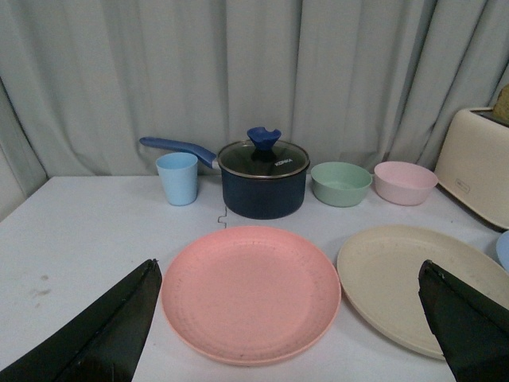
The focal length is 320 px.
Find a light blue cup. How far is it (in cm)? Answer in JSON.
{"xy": [177, 167], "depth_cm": 61.5}
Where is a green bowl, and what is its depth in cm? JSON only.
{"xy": [342, 178], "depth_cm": 67.0}
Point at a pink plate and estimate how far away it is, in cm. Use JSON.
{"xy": [251, 294], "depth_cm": 42.1}
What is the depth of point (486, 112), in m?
0.601
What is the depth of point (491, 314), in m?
0.075
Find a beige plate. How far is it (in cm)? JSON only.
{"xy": [380, 260], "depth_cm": 46.6}
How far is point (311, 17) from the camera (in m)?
0.514
